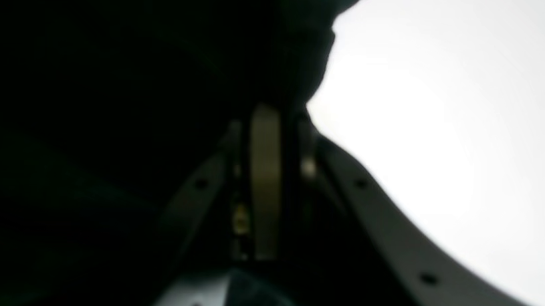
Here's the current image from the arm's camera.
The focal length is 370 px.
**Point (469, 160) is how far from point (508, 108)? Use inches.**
1.6

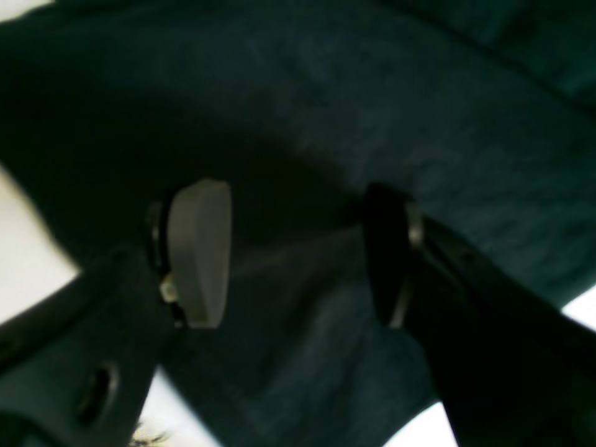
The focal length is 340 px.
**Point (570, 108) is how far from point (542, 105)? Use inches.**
0.4

